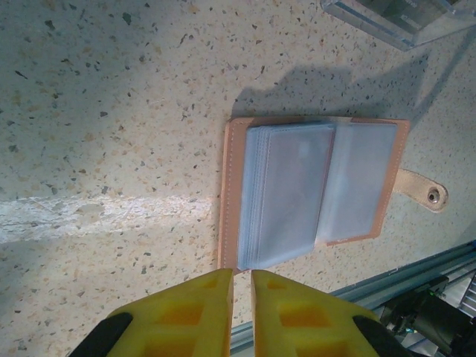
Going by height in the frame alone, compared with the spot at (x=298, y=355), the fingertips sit higher.
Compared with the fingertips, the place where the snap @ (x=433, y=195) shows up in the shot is higher.
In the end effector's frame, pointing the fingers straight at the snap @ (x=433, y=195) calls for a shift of 14.4 centimeters to the right and 3.7 centimeters down.
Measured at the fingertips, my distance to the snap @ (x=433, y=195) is 19.3 centimeters.
